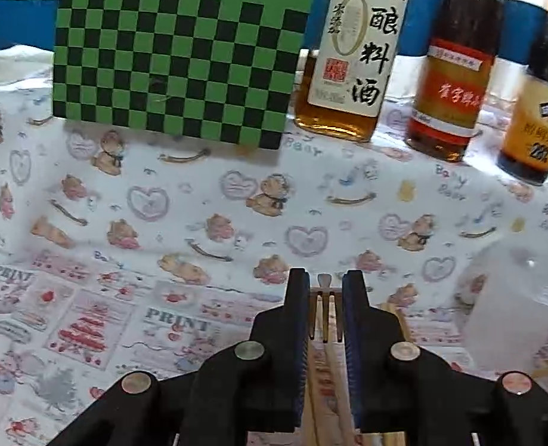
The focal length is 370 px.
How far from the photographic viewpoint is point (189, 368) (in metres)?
0.243

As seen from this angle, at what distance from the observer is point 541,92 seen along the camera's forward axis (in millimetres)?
254

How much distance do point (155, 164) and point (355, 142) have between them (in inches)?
6.22

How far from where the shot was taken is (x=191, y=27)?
0.197 meters

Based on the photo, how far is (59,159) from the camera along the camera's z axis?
26.2 centimetres

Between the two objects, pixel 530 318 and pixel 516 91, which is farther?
pixel 516 91

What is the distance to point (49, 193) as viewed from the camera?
10.89 inches

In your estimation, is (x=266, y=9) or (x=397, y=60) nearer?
(x=266, y=9)

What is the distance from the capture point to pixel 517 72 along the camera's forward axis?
0.901ft

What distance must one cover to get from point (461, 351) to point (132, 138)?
333 millimetres

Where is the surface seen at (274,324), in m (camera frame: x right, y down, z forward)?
(0.000, 0.027, 0.097)

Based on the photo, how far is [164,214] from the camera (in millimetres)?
287

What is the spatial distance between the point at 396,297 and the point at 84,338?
0.910 ft

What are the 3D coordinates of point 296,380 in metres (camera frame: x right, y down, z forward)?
(0.004, 0.035, 0.076)

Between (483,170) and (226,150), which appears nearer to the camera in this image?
(226,150)

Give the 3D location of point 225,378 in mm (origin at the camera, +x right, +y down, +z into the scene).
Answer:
(-11, 34, 75)

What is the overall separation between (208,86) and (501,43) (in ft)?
0.903

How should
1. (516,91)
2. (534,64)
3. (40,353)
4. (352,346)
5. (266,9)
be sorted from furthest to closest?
1. (516,91)
2. (534,64)
3. (40,353)
4. (266,9)
5. (352,346)

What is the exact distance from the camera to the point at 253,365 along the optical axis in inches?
3.10

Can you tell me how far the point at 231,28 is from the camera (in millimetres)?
197

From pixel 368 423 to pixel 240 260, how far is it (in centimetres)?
25.1

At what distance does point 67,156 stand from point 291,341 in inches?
10.12

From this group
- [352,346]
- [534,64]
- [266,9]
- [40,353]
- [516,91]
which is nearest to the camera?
[352,346]
